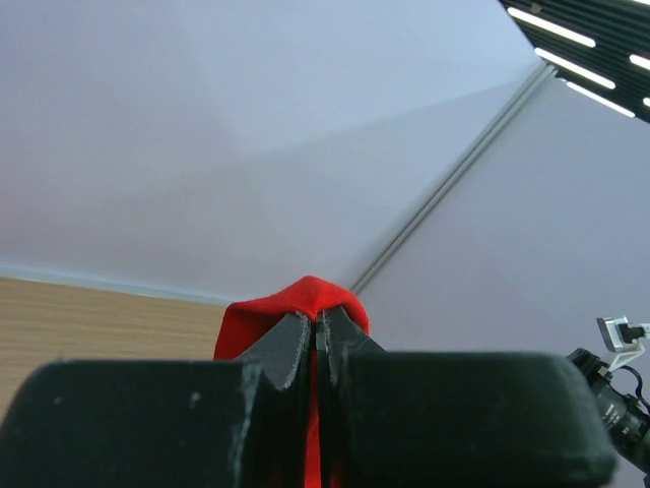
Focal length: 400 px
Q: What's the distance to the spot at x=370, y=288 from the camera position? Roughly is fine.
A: Looks like 1.26 m.
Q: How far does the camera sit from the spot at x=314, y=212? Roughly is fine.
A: 1.02 m or so.
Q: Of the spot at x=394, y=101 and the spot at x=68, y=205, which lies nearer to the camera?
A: The spot at x=68, y=205 sits closer.
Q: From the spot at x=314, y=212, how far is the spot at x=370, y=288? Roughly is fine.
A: Straight line: 0.36 m.
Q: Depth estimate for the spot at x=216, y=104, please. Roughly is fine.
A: Close to 0.74 m.
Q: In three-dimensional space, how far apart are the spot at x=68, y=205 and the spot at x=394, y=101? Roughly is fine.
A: Roughly 0.70 m in a straight line.
